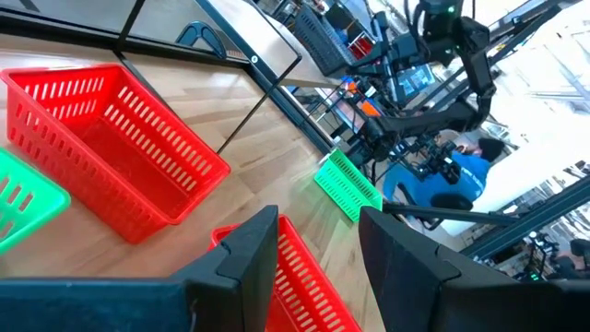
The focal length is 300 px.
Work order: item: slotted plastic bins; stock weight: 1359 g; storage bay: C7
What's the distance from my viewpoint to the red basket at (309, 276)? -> 30.8 centimeters.
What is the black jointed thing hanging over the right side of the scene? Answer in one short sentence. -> It is a robot arm.
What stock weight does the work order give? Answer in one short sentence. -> The work order gives a stock weight of 1359 g.
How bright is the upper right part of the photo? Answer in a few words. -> Very bright and washed out.
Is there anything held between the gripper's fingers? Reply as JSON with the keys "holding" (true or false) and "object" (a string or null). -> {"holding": false, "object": null}
